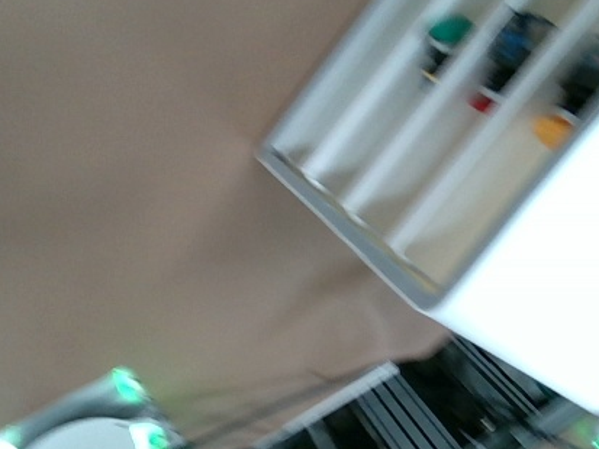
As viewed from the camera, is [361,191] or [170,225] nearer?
[361,191]

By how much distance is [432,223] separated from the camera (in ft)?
1.34

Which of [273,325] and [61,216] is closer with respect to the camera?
[61,216]

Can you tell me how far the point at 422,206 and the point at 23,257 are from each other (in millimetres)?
361

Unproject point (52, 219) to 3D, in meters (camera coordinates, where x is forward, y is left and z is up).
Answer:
(0.513, 0.222, 0.004)

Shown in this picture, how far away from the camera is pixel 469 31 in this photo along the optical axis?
18.61 inches

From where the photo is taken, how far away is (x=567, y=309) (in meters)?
0.42

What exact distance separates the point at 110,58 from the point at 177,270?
224 millimetres

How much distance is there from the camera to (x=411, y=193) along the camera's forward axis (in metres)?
0.46

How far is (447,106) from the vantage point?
1.470ft

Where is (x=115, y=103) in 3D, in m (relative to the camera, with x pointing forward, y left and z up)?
(0.490, 0.156, 0.102)

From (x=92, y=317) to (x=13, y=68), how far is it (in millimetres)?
255

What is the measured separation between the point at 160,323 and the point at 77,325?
8.7 cm

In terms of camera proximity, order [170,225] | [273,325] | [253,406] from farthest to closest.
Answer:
[253,406], [273,325], [170,225]

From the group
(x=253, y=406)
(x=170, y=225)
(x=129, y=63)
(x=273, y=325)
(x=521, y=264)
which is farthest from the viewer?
(x=253, y=406)

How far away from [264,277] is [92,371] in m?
0.22

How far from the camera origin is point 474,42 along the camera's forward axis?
43.4 cm

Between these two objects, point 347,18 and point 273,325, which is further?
point 273,325

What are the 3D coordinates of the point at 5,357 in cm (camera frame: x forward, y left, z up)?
(55.6, 29.2, -13.2)

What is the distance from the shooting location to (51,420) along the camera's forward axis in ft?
2.03

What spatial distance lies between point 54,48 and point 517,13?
0.35 meters

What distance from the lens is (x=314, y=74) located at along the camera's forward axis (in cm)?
55.8

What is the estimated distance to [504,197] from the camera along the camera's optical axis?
1.349 feet
